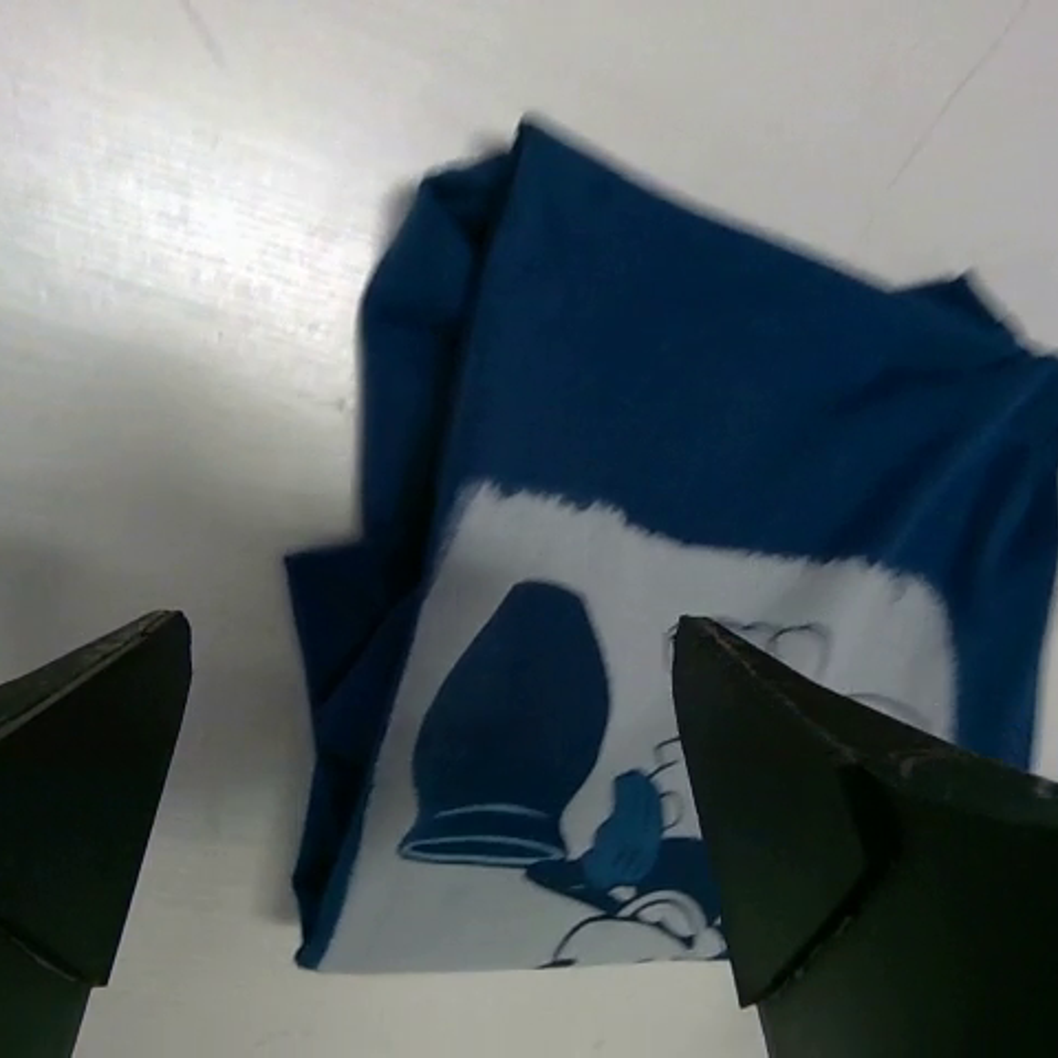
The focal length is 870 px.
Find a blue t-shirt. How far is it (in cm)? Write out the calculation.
Location: (695, 439)
Edges: (608, 963), (732, 229)
Apparent size = √((732 − 608)² + (963 − 229)²) = 744 px
Real size ≈ 20.5 cm
Depth = focal length × real size ÷ apparent size = 870 × 20.5 ÷ 744 = 24.0 cm
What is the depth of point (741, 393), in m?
0.236
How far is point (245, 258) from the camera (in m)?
0.211
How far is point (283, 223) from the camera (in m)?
0.213
